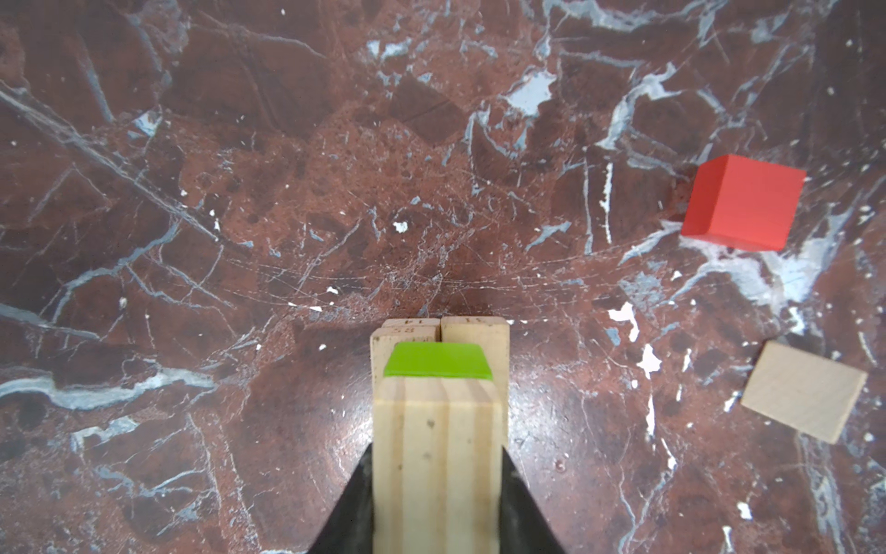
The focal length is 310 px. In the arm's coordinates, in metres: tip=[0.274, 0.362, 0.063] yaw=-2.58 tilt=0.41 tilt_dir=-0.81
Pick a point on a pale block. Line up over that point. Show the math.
Pale block: pixel (438, 430)
Going straight down, the gripper lands at: (428, 457)
Offset right in the image ≈ 0.005 m
Offset up in the image ≈ 0.021 m
Image right, in the arm's axes = (cos(yaw), sin(yaw)) = (cos(-2.58), sin(-2.58)) = (-0.846, -0.533)
Image up, in the arm's axes = (-sin(yaw), cos(yaw)) = (0.533, -0.846)
Move = offset right × image right + offset up × image up = 0.005 × (-0.846, -0.533) + 0.021 × (0.533, -0.846) = (0.007, -0.020) m
New position = tip + move = (0.274, 0.362) + (0.007, -0.020) = (0.281, 0.342) m
Length of the move = √(0.007² + (-0.020)²) = 0.021 m
Lined up to begin with (within 0.02 m)? 0.021 ≥ 0.02, so no
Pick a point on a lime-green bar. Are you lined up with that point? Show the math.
Lime-green bar: pixel (450, 360)
Going straight down, the gripper lands at: (428, 457)
Offset right in the image ≈ 0.006 m
Offset up in the image ≈ 0.029 m
Image right, in the arm's axes = (cos(yaw), sin(yaw)) = (cos(-2.58), sin(-2.58)) = (-0.846, -0.533)
Image up, in the arm's axes = (-sin(yaw), cos(yaw)) = (0.533, -0.846)
Move = offset right × image right + offset up × image up = 0.006 × (-0.846, -0.533) + 0.029 × (0.533, -0.846) = (0.010, -0.028) m
New position = tip + move = (0.274, 0.362) + (0.010, -0.028) = (0.284, 0.334) m
Length of the move = √(0.010² + (-0.028)²) = 0.030 m
Lined up (within 0.02 m)? 0.030 ≥ 0.02, so no
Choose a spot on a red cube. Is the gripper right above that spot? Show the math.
Red cube: pixel (745, 193)
Going straight down, the gripper lands at: (428, 457)
Offset right in the image ≈ 0.121 m
Offset up in the image ≈ 0.079 m
Image right, in the arm's axes = (cos(yaw), sin(yaw)) = (cos(-2.58), sin(-2.58)) = (-0.846, -0.533)
Image up, in the arm's axes = (-sin(yaw), cos(yaw)) = (0.533, -0.846)
Move = offset right × image right + offset up × image up = 0.121 × (-0.846, -0.533) + 0.079 × (0.533, -0.846) = (-0.060, -0.131) m
New position = tip + move = (0.274, 0.362) + (-0.060, -0.131) = (0.214, 0.231) m
Length of the move = √((-0.060)² + (-0.131)²) = 0.144 m
Lined up (within 0.02 m)? 0.144 ≥ 0.02, so no
